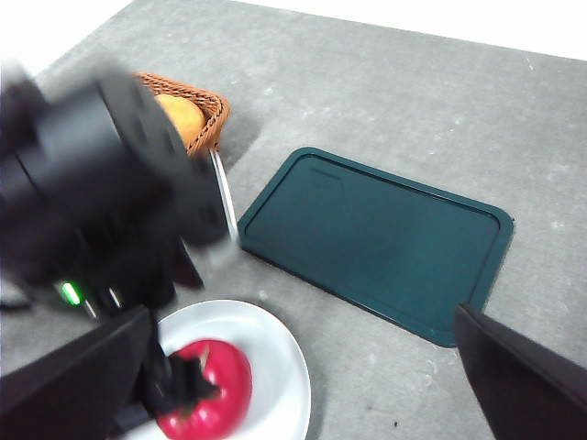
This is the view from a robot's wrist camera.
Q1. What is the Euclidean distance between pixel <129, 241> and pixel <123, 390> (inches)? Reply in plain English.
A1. My estimate is 3.6 inches.

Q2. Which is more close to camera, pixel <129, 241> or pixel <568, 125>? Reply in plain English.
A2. Pixel <129, 241>, it seems.

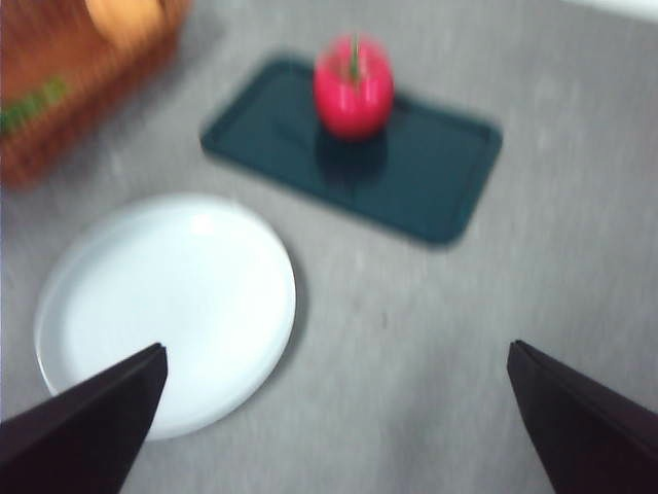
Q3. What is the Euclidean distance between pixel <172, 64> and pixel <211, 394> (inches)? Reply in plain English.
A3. My estimate is 15.1 inches.

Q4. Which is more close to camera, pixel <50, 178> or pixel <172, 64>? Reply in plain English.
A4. Pixel <50, 178>, it seems.

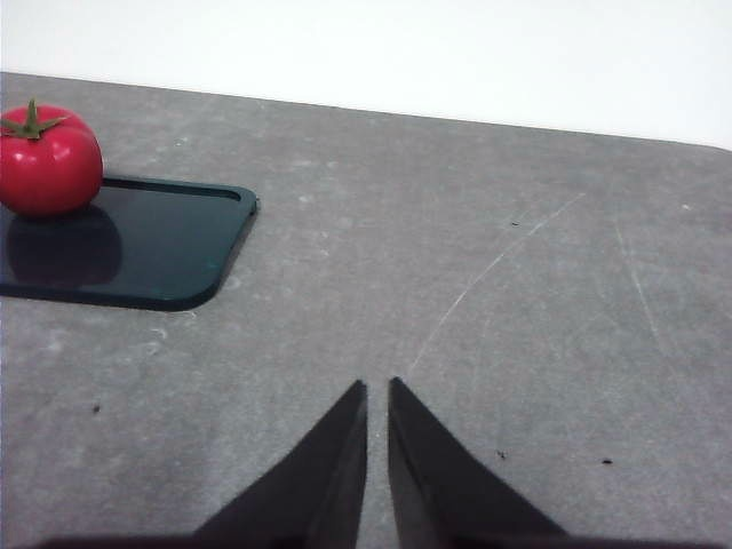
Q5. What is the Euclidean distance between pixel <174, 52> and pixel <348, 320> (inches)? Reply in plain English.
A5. My estimate is 20.9 inches.

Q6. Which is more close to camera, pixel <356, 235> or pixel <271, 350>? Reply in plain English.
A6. Pixel <271, 350>, it seems.

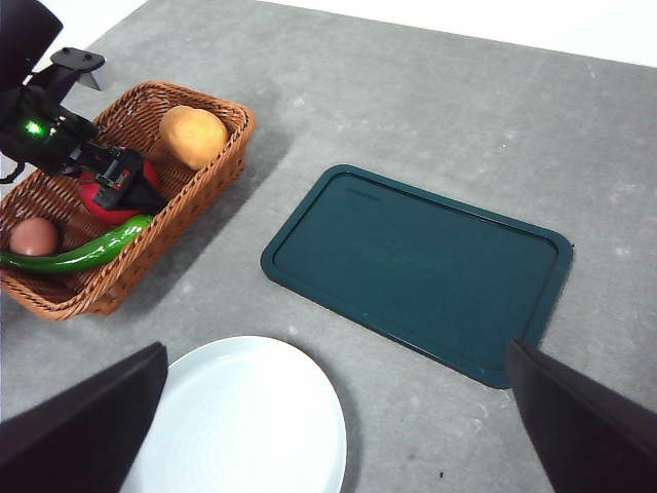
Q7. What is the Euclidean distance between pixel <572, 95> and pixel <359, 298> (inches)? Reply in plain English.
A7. My estimate is 14.4 inches.

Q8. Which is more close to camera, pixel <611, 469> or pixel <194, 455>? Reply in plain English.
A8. Pixel <611, 469>, it seems.

